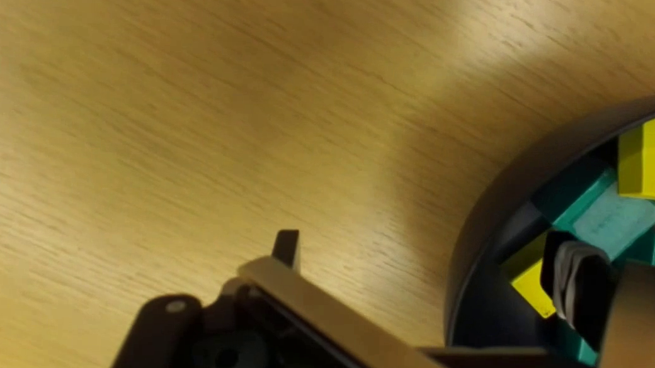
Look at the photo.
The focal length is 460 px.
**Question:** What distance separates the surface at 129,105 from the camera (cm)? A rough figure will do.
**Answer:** 19

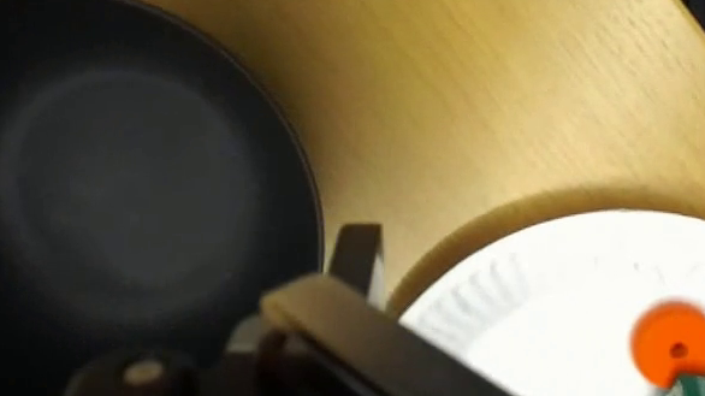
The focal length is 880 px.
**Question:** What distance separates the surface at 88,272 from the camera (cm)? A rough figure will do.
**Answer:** 37

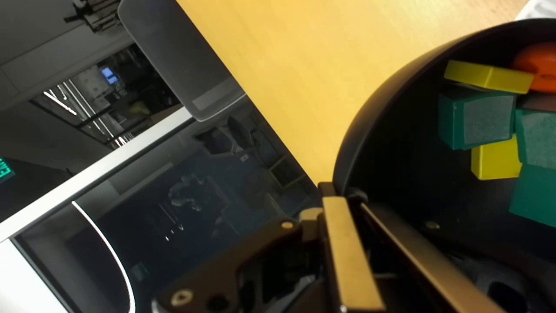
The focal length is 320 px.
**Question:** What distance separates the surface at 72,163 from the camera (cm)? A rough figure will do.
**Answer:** 431

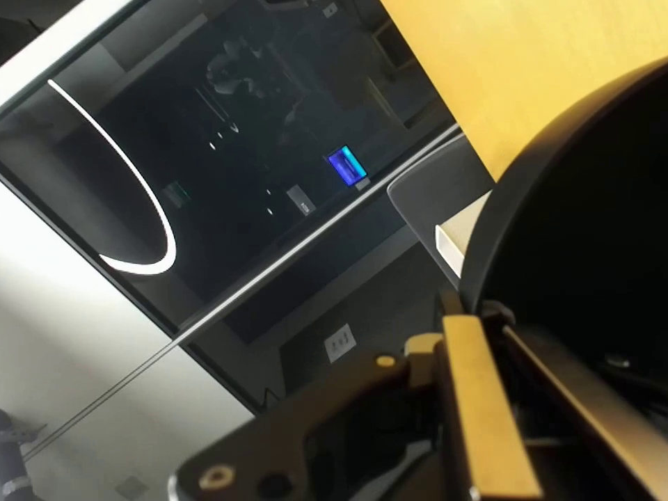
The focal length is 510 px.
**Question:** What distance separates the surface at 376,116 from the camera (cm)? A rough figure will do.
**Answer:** 328

